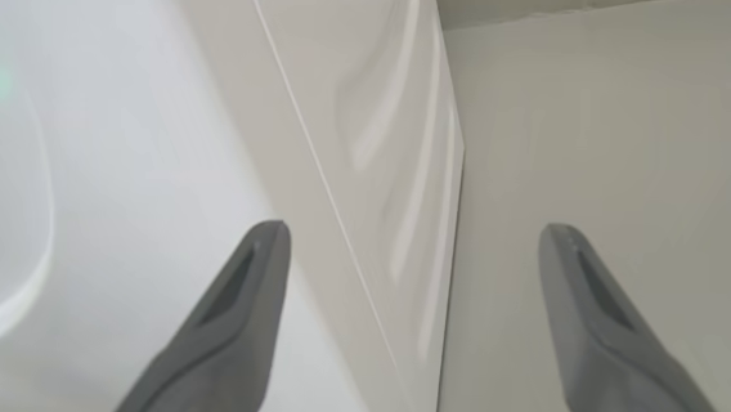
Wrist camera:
Query: what's the real distance the spot at pixel (272, 268) to the spot at pixel (258, 272)
Reply in plain English.
Result: About 0.3 cm, straight-line.
Query: what's the real distance the spot at pixel (700, 305) to the spot at pixel (336, 57)
Reply in plain English.
Result: About 38.2 cm, straight-line.
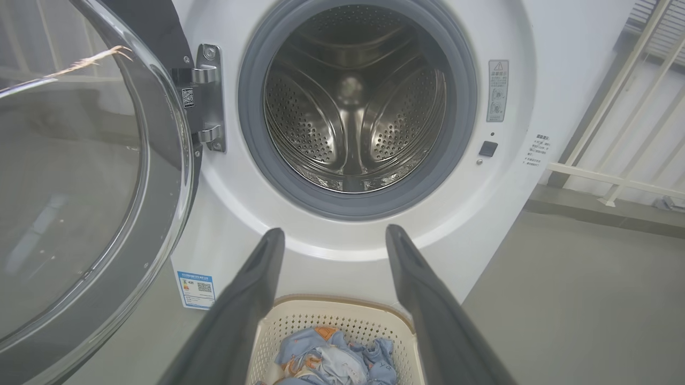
Query: what's the real distance the spot at pixel (607, 278) to the spot at pixel (507, 333)
Reply in plain English.
Result: About 56.1 cm, straight-line.
Query: what's the real distance the spot at pixel (493, 334) to the spot at pixel (245, 44)
Reply in plain English.
Result: About 76.9 cm, straight-line.
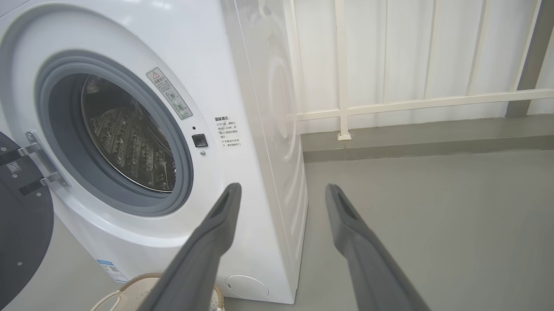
Query: what's the real distance the cream basket @ (125, 293) to the spot at pixel (391, 126)
Reply in plain English.
Result: About 128.3 cm, straight-line.
Query: what's the real distance the spot at pixel (397, 198) to the white washing machine @ (243, 65)
Reply in plain English.
Result: About 74.3 cm, straight-line.
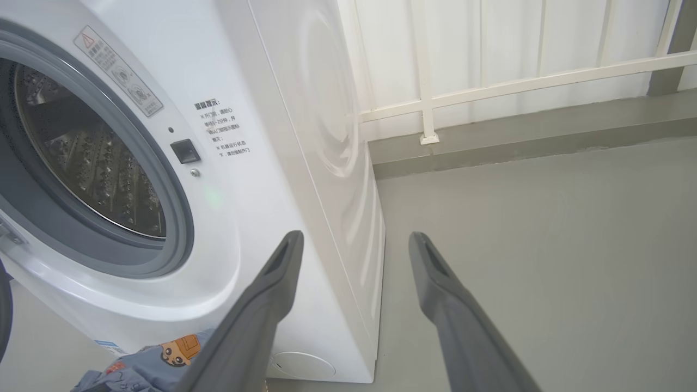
Query: what's the real distance the spot at pixel (108, 155) to the white railing @ (494, 90)
Reply in plain English.
Result: About 105.5 cm, straight-line.
Query: what's the real distance the spot at pixel (570, 304) to the spot at pixel (591, 315)
Reply in plain English.
Result: About 3.3 cm, straight-line.
